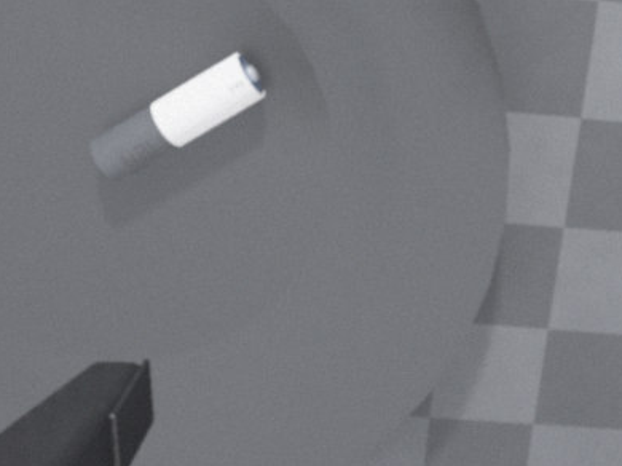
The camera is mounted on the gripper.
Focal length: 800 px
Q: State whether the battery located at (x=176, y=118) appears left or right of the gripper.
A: Hmm, left.
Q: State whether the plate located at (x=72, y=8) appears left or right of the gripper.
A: Hmm, left.
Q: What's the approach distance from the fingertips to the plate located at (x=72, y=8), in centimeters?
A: 13 centimeters.
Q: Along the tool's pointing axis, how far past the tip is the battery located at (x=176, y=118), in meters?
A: Something like 0.11 meters.
